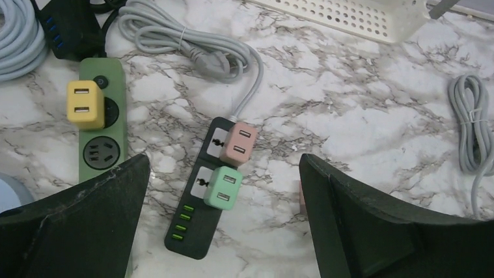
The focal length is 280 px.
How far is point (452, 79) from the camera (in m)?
0.499
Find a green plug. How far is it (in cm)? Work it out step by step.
Position in the image: (224, 183)
Opposite edges: (216, 208), (230, 168)
Apparent size = √((230 - 216)² + (208 - 168)²) = 42 px
True size ≈ 4.1 cm
Distance = focal length · true size / apparent size = 280 · 4.1 / 42 = 27.3 cm
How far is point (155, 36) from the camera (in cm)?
36.5
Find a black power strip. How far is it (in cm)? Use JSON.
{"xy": [187, 240], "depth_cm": 29.9}
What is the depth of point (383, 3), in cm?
48.6
